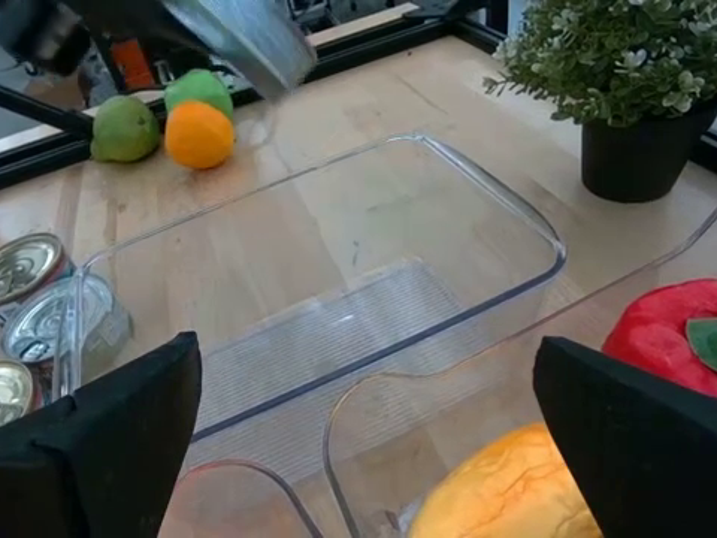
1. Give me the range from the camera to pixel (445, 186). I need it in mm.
443
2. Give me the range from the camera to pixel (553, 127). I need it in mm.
483
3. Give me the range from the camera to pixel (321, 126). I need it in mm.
562
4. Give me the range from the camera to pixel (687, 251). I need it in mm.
347
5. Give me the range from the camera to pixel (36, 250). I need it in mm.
396
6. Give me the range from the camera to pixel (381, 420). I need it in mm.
289
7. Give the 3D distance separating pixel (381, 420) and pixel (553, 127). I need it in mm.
345
